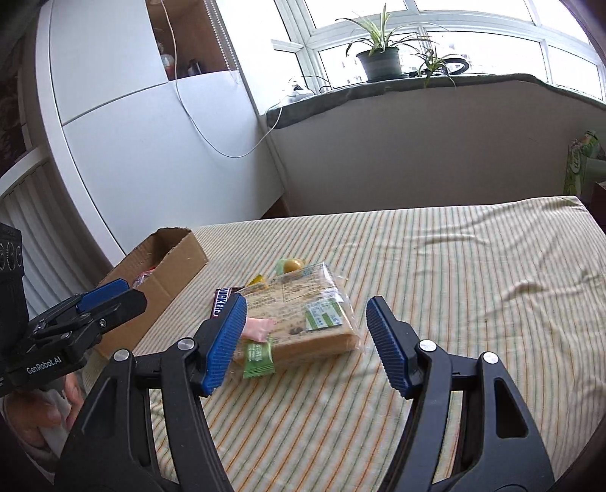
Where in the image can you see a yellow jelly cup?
[290,265]

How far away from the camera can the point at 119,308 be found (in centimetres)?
11.5

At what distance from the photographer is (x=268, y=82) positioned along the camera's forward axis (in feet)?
2.56

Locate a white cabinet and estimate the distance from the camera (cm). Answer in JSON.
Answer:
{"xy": [152, 144], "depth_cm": 42.3}

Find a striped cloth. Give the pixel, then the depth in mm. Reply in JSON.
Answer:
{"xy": [455, 273], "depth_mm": 202}

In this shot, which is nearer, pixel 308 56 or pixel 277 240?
pixel 277 240

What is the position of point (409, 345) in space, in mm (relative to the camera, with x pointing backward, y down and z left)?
(-73, 39, -39)

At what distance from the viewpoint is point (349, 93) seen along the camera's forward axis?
0.58 meters

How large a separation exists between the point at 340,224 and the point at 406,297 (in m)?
0.16

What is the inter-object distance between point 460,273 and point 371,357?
0.13m

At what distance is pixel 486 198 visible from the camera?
572mm

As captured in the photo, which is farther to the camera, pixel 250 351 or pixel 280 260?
pixel 280 260

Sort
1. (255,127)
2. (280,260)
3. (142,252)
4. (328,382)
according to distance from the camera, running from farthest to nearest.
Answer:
(255,127) → (142,252) → (280,260) → (328,382)

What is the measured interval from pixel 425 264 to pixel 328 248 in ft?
0.42

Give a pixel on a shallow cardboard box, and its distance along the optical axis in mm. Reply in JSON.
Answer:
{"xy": [178, 265], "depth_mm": 323}

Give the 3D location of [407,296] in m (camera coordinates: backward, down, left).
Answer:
(-0.204, 0.055, -0.099)

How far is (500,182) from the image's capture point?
1.707 ft

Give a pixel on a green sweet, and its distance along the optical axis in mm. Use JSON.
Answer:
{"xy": [258, 358], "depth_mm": 158}

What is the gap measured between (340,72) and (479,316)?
1.49 m

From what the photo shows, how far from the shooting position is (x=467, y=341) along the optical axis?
0.465ft

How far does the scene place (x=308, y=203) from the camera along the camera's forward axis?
89.5 centimetres

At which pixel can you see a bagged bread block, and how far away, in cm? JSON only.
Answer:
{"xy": [299, 310], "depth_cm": 18.6}

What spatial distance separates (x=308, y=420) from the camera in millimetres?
135
